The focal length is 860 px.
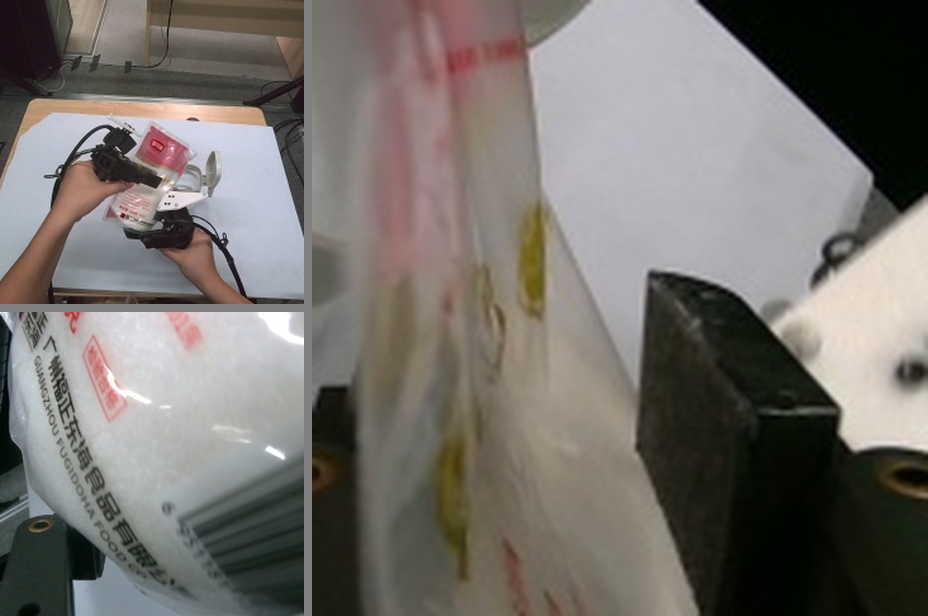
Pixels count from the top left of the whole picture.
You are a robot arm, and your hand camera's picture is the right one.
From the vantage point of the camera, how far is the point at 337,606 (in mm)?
57

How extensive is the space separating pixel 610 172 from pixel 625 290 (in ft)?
0.188

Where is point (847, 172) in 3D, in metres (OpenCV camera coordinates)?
(0.122, -0.075, 0.504)

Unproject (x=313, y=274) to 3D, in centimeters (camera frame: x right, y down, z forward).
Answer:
(-7.1, -0.8, 19.2)

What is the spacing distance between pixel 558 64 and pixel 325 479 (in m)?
0.349

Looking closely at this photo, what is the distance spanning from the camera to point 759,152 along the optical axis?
1.524ft

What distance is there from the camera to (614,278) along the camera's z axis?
37.0 centimetres

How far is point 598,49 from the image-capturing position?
0.418 m

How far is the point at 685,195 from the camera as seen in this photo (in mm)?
416

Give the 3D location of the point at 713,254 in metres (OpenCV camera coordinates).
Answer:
(0.041, -0.025, 0.413)

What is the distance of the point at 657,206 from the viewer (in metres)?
0.402

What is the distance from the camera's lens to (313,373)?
27.2 cm

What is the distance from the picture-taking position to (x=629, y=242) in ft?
1.258

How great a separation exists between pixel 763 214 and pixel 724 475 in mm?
375

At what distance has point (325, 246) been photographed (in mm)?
183

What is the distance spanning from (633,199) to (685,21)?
12.7 centimetres
